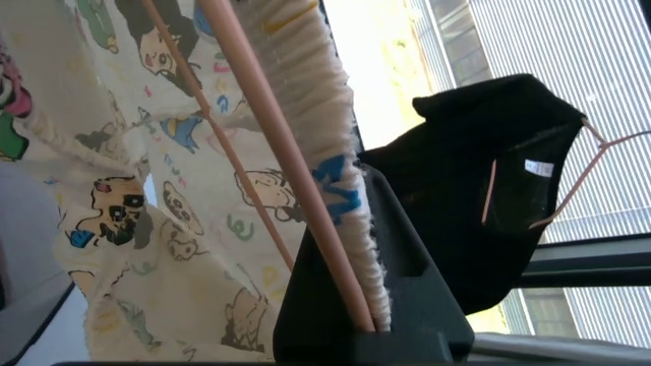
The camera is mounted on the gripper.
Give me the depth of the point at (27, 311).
Roughly 58.0 cm from the viewpoint.
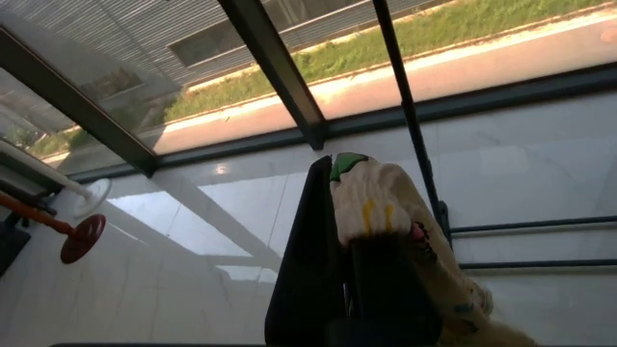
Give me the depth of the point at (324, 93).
Roughly 138.8 cm from the viewpoint.
